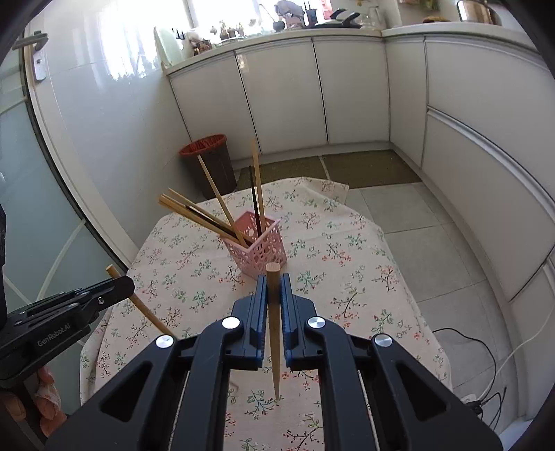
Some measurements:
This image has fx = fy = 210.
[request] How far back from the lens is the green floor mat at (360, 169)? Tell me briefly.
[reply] About 107.3 cm.
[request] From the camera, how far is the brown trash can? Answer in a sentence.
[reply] The camera is 94.2 cm from the brown trash can.
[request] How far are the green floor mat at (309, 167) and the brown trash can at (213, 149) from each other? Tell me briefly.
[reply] 55.1 cm
